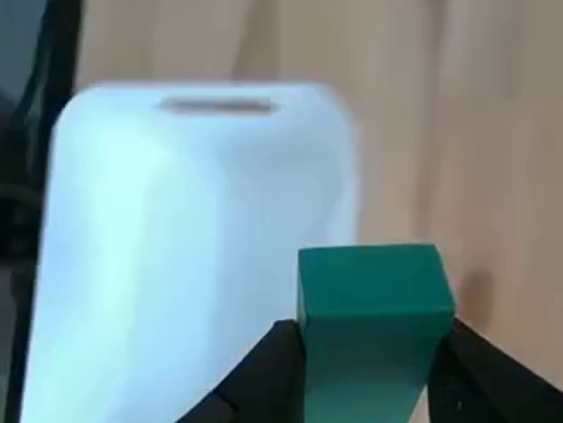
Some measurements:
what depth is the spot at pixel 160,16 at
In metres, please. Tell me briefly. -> Approximately 0.353 m.
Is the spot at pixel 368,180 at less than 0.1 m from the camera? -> nope
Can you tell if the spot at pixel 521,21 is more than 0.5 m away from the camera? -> nope
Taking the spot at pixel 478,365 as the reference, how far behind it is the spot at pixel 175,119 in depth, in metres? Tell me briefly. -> About 0.208 m.
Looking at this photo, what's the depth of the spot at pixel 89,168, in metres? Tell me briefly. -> Around 0.282 m.
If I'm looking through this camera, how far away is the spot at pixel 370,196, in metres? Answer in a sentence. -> I'd say 0.301 m.
